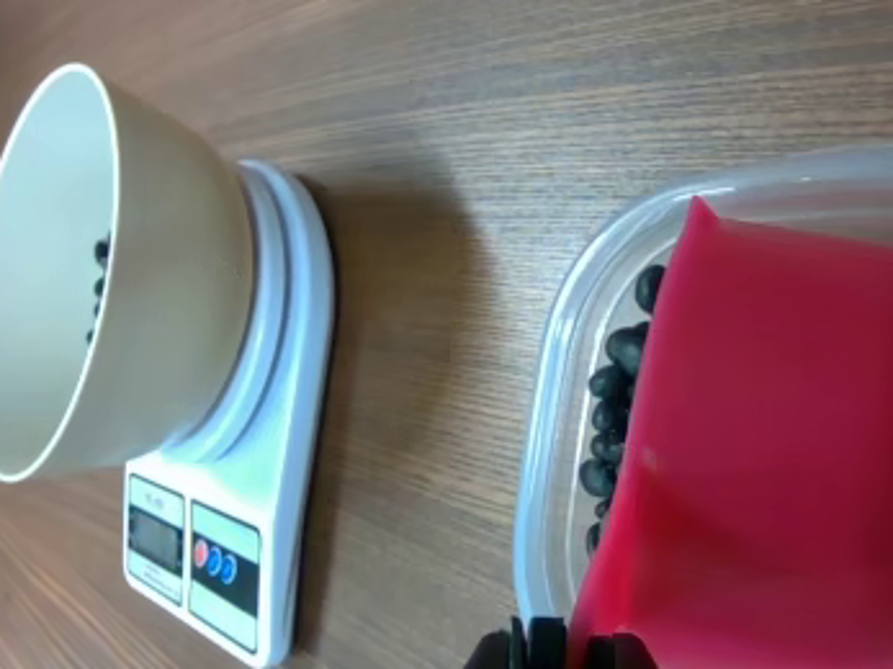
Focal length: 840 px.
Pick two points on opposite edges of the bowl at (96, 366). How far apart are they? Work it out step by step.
Real size ≈ 13.9 cm
Edge pixels: (77, 470), (145, 103)
Size in the image = √((145 − 77)² + (470 − 103)²) = 373 px
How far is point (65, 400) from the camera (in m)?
0.384
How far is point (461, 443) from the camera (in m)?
0.308
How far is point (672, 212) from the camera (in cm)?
17.0
